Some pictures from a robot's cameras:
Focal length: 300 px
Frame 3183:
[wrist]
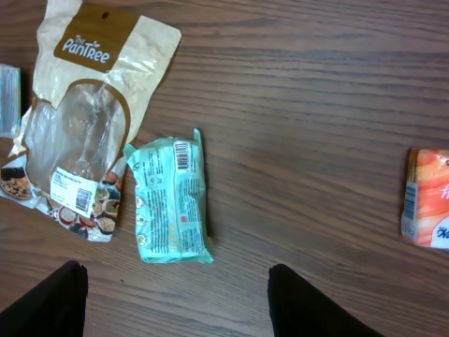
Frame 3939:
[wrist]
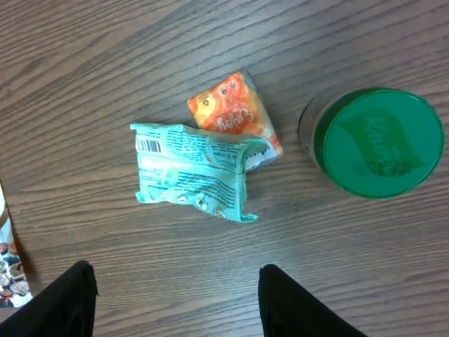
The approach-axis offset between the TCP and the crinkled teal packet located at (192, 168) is 155 mm.
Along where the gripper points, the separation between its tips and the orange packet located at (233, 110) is 165 mm.
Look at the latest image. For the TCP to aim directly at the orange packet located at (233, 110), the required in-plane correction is 37 mm right and 12 mm up.
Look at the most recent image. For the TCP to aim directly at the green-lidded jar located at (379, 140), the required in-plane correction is 113 mm right and 12 mm up.
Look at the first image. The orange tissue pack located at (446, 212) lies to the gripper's right.
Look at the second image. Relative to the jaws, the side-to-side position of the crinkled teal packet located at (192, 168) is 5 mm right.
